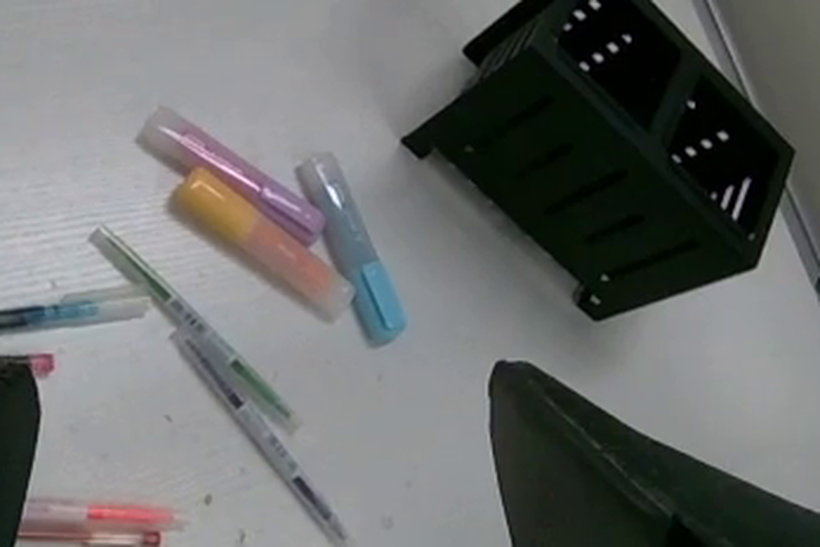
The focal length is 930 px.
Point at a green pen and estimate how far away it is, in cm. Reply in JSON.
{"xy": [104, 239], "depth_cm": 48.5}
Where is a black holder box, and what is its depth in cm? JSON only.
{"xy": [597, 128], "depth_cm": 50.8}
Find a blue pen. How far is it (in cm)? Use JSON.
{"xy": [375, 300], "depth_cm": 53.7}
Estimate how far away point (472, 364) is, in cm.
57.5
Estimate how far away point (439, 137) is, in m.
0.577
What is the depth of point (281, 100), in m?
0.566
